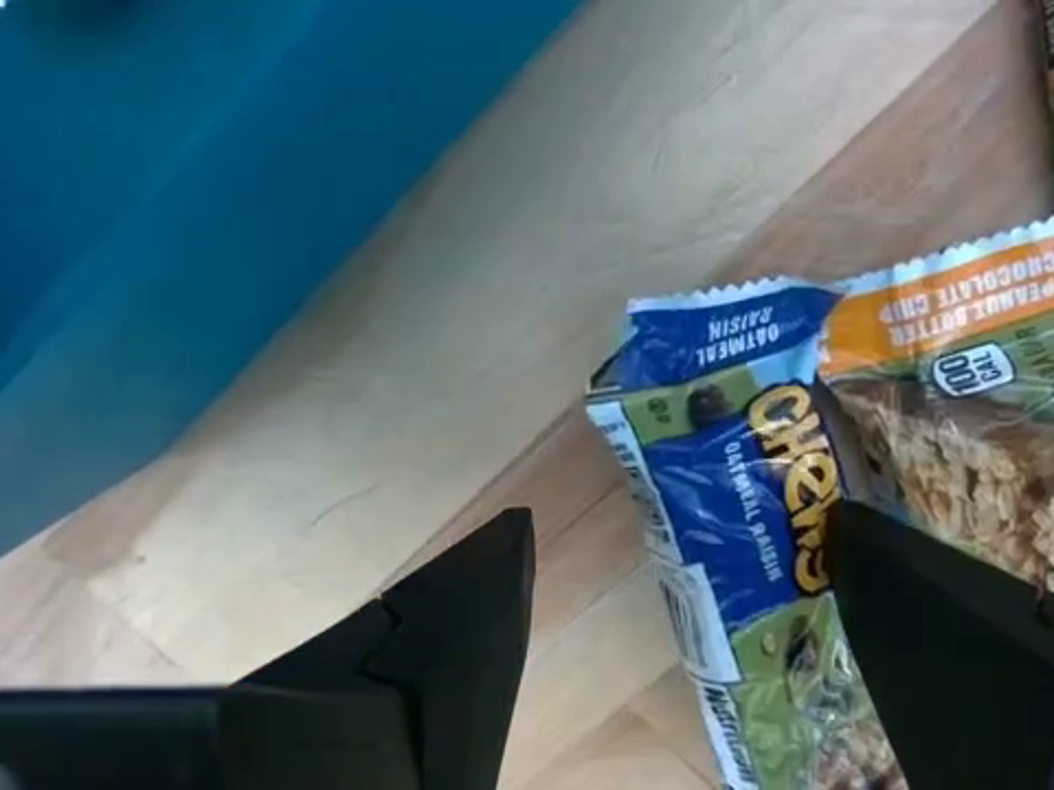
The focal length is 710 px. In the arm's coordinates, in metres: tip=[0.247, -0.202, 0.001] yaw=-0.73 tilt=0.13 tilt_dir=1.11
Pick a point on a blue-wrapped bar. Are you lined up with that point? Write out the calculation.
Blue-wrapped bar: at (738, 494)
Spot straight below the gripper: (677, 527)
Gap right in the picture ≈ 0.008 m
Gap up in the picture ≈ 0.009 m
Picture right, in the arm's axes = (cos(yaw), sin(yaw)) = (cos(-0.73), sin(-0.73)) = (0.745, -0.667)
Picture up, in the arm's axes = (-sin(yaw), cos(yaw)) = (0.667, 0.745)
Move = gap right × picture right + gap up × picture up = 0.008 × (0.745, -0.667) + 0.009 × (0.667, 0.745) = (0.012, 0.001) m
Goal = tip + move = (0.247, -0.202) + (0.012, 0.001) = (0.259, -0.201) m
Distance to move = √(0.012² + 0.001²) = 0.012 m
Lined up (within 0.02 m)? 0.012 < 0.02, so yes
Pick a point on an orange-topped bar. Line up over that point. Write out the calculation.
Orange-topped bar: at (969, 407)
Spot straight below the gripper: (677, 527)
Gap right in the picture ≈ 0.041 m
Gap up in the picture ≈ 0.020 m
Picture right, in the arm's axes = (cos(yaw), sin(yaw)) = (cos(-0.73), sin(-0.73)) = (0.745, -0.667)
Picture up, in the arm's axes = (-sin(yaw), cos(yaw)) = (0.667, 0.745)
Move = gap right × picture right + gap up × picture up = 0.041 × (0.745, -0.667) + 0.020 × (0.667, 0.745) = (0.044, -0.012) m
Goal = tip + move = (0.247, -0.202) + (0.044, -0.012) = (0.291, -0.214) m
Distance to move = √(0.044² + (-0.012)²) = 0.046 m
Lined up before the move (within 0.02 m)? 0.046 ≥ 0.02, so no
